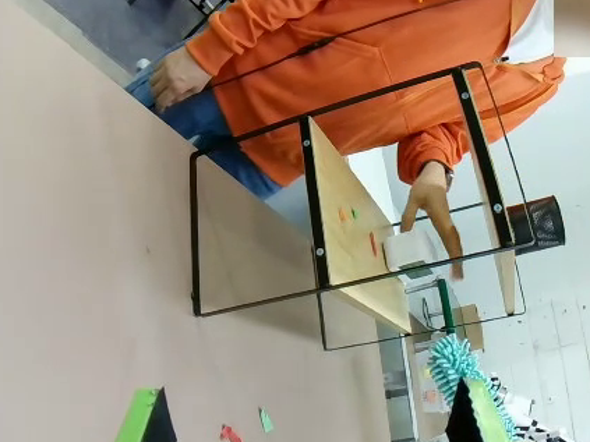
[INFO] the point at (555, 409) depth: 3.32 metres.
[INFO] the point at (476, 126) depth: 0.47 metres.
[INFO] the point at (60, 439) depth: 0.31 metres.
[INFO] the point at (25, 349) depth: 0.31 metres.
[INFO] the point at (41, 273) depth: 0.35 metres.
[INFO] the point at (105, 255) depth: 0.43 metres.
